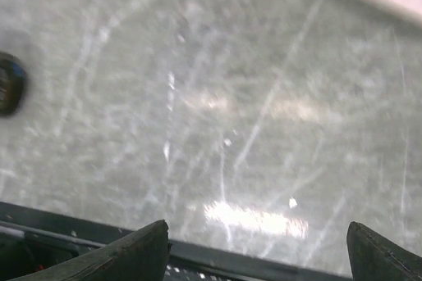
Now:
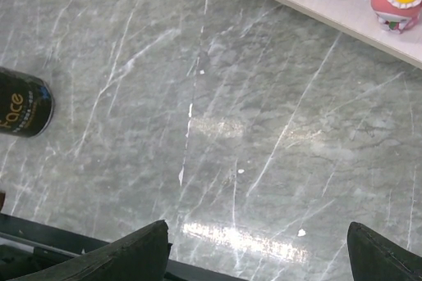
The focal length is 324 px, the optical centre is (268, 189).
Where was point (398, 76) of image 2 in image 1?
[388, 31]
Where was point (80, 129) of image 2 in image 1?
[58, 107]
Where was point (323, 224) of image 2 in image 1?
[314, 192]
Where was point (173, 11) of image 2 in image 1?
out of view
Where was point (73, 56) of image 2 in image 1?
[44, 28]
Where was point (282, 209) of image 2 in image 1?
[271, 179]
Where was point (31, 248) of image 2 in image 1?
[21, 233]
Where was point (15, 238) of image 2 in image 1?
[4, 224]
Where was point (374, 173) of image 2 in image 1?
[365, 136]
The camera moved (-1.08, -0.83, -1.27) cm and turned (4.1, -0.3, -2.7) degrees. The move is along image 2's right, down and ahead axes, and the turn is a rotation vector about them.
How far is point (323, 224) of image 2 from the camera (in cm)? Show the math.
Same point in image 1: (314, 192)
Lens distortion: small
With the camera's turn undone = (314, 192) rotated by (-4.1, 0.3, 2.7) degrees = (315, 217)
Disparity in x = 315 - 323 = -8 px, too small to triangulate
Depth by eye ~ 37.2 cm
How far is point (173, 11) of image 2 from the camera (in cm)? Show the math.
Same point in image 1: out of view, so can't triangulate
Depth by eye ~ 43.8 cm
